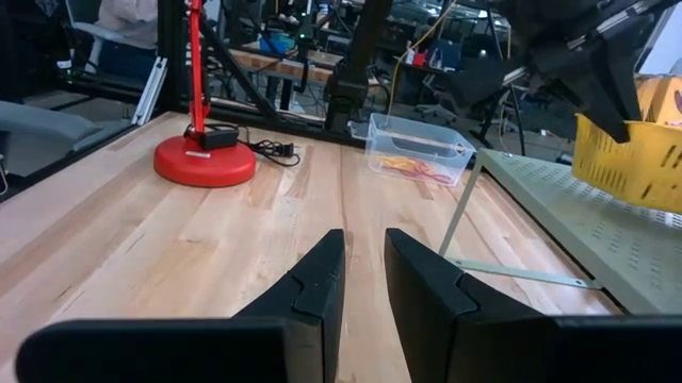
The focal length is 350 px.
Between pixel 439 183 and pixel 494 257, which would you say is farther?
pixel 439 183

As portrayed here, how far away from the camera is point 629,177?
249mm

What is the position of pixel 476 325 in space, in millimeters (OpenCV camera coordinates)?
(22, 22, 55)

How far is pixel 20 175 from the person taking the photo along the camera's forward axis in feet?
1.347

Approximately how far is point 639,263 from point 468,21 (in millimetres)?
4537

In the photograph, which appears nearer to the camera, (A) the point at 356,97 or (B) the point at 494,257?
(B) the point at 494,257

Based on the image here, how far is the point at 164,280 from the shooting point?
320 mm

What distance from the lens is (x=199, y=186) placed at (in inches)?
18.86

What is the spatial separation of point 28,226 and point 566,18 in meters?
0.506

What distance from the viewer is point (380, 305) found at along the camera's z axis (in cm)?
35.2

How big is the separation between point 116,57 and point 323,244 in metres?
0.870

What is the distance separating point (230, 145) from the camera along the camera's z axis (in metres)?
0.556

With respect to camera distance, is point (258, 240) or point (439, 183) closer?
point (258, 240)

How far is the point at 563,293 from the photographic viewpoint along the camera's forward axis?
0.438 metres

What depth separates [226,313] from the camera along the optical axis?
303mm

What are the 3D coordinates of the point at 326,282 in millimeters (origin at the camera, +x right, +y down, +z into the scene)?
(-3, 19, 71)

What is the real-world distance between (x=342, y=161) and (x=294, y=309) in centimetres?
62.2
